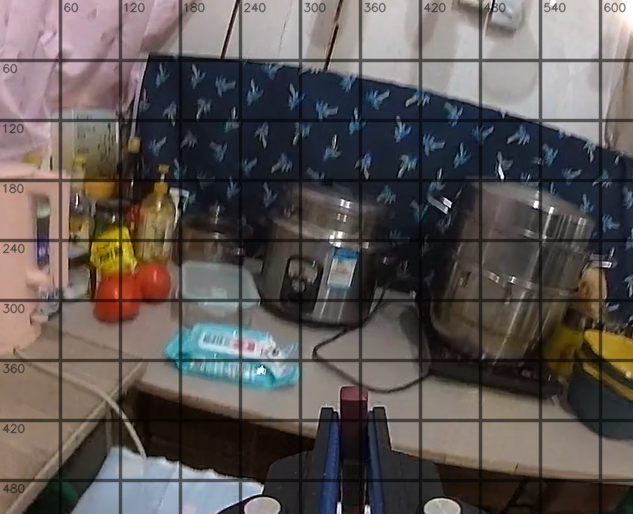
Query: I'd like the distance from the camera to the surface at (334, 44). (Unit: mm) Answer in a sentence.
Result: That's 1124 mm.
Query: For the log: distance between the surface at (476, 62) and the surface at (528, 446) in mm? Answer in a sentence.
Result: My estimate is 954 mm.
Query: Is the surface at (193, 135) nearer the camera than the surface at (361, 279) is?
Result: no
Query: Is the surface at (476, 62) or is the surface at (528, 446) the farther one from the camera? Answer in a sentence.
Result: My answer is the surface at (476, 62).
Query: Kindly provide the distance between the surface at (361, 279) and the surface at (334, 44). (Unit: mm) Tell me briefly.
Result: About 655 mm apart.
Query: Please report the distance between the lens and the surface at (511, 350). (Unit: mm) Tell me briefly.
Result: Somewhere near 782 mm.
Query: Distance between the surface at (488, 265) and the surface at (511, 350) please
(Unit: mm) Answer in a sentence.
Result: That's roughly 171 mm.
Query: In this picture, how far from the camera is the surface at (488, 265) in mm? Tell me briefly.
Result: 758 mm or so.
